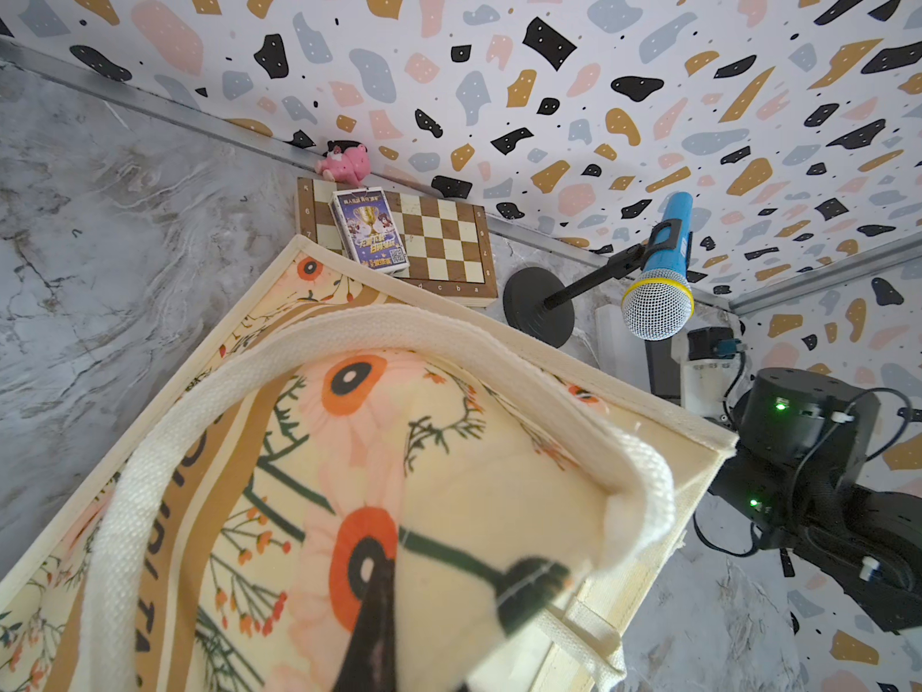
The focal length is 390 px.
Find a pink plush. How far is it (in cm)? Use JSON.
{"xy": [346, 166], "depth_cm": 44.5}
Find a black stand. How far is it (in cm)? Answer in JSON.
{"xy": [538, 315], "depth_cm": 52.0}
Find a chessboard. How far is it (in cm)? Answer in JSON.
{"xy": [442, 226], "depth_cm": 46.9}
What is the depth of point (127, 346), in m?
0.34
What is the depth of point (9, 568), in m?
0.28
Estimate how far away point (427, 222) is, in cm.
46.2
